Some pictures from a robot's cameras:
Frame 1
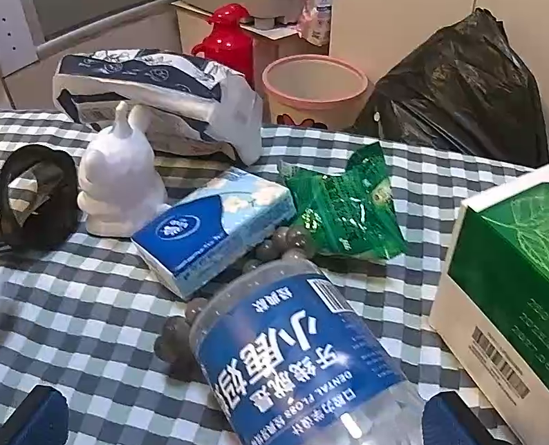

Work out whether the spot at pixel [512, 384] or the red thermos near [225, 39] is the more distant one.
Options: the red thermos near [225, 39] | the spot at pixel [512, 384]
the red thermos near [225, 39]
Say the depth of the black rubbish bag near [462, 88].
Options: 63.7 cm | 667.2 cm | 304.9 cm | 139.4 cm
63.7 cm
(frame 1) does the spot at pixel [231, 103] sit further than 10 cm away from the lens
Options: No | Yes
Yes
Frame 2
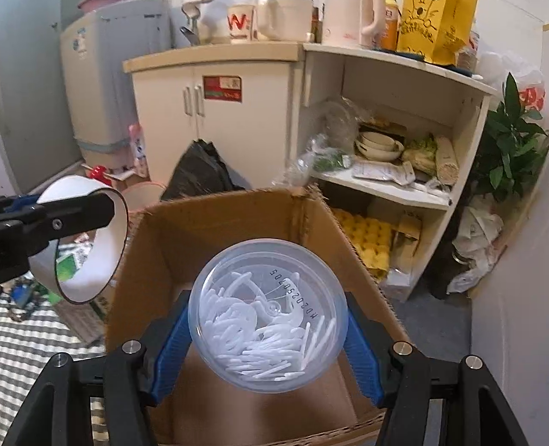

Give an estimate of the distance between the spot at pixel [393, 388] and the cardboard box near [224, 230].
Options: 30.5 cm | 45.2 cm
30.5 cm
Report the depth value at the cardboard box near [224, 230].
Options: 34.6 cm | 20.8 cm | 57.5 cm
34.6 cm
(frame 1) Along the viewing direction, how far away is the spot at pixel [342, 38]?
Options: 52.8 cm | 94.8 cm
94.8 cm
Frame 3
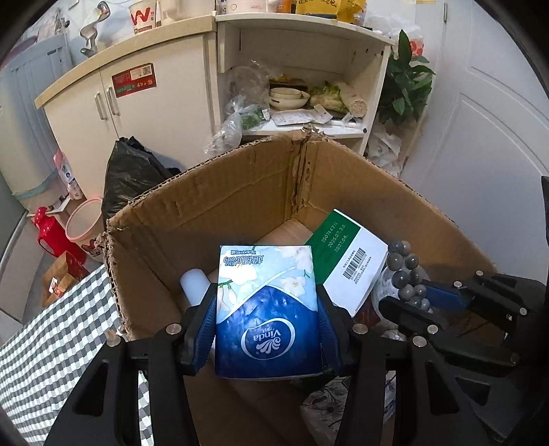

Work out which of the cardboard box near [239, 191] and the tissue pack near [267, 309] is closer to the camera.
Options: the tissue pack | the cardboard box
the tissue pack
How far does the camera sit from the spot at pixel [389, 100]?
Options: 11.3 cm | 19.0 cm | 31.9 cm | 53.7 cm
53.7 cm
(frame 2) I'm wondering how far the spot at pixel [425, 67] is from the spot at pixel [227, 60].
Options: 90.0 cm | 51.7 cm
51.7 cm
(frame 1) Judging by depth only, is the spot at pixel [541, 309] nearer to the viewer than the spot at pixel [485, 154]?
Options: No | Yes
Yes
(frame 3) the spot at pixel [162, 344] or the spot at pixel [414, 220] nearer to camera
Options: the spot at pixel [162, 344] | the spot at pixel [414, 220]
the spot at pixel [162, 344]
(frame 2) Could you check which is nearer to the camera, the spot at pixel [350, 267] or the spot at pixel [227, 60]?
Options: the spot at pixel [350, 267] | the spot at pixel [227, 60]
the spot at pixel [350, 267]
